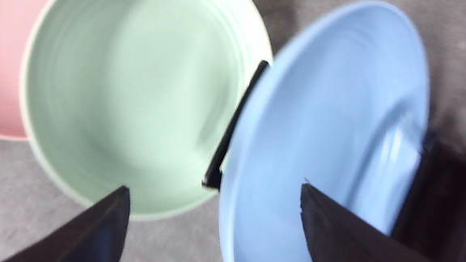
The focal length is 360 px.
### Tapping the blue plate seen at (333, 118) on its left edge sends it which way, toward the centre or away from the centre of the image?
away from the centre

### If the camera swivels sideways, in which direction, left or right, does the pale green plate seen at (146, 48) get centred before it is lost?
left

### Where would the pale green plate seen at (146, 48) land, bottom or top, once the image is given a quarter-turn clockwise?
top

